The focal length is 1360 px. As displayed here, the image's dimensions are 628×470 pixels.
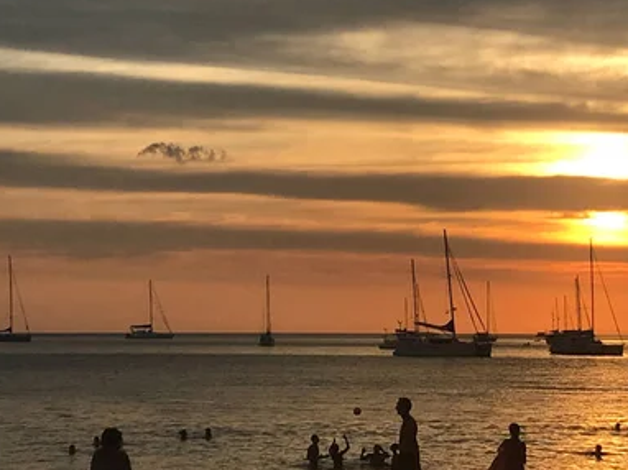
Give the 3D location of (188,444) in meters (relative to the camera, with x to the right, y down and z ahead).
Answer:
(-5.23, 8.72, 56.98)

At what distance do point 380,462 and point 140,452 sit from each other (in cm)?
1123

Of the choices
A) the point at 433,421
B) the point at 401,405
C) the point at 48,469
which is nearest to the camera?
the point at 401,405

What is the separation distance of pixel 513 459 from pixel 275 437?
37.5 meters

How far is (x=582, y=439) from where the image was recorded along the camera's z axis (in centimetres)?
6509

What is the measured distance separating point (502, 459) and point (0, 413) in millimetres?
59259

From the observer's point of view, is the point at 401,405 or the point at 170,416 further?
the point at 170,416

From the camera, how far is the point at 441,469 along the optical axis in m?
47.5

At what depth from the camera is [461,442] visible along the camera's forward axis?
195 ft

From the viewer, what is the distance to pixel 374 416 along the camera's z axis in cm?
7955

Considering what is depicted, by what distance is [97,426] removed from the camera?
6974 centimetres

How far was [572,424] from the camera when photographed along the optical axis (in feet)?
249

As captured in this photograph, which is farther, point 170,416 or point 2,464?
point 170,416

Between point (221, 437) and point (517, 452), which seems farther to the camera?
point (221, 437)

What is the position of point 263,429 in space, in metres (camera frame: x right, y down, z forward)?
(-2.46, 9.57, 67.20)

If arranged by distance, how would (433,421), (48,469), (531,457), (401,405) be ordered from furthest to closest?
(433,421)
(531,457)
(48,469)
(401,405)

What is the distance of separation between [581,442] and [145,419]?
2490 cm

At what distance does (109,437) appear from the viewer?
20.9m

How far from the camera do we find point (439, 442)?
196ft

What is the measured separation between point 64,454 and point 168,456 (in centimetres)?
391

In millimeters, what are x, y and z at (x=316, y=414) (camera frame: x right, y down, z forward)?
(149, 10516, 79804)

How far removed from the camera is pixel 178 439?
5971 cm

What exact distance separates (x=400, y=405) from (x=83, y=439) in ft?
125
